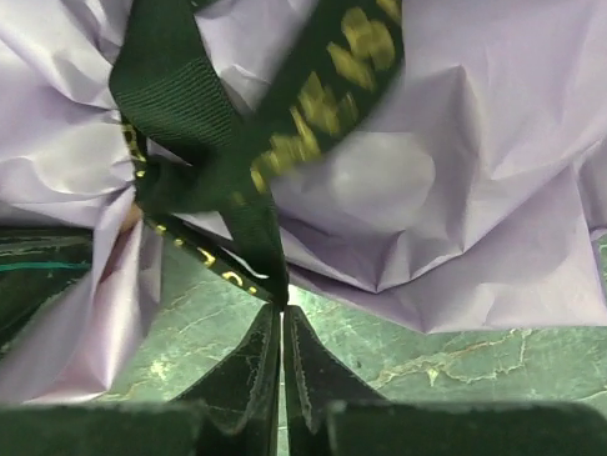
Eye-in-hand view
[INFO] measured depth of the black ribbon @ (172, 84) (cm): 12.0
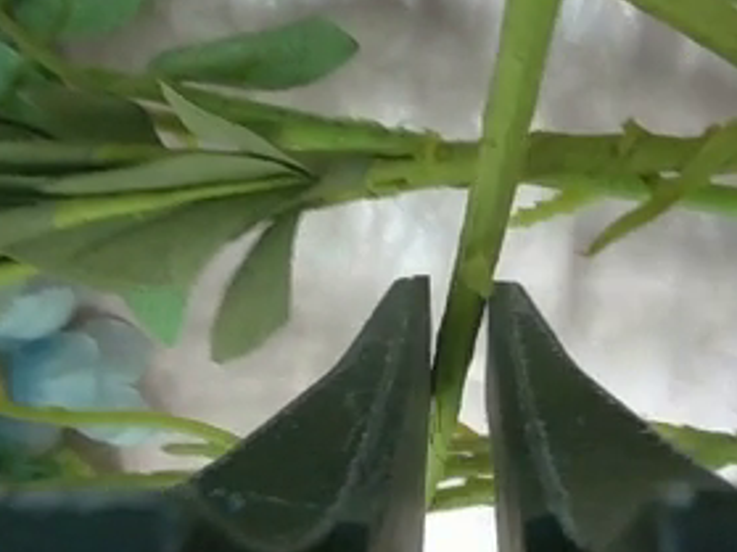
[INFO] measured depth of the surface at (703, 307) (cm): 17.2
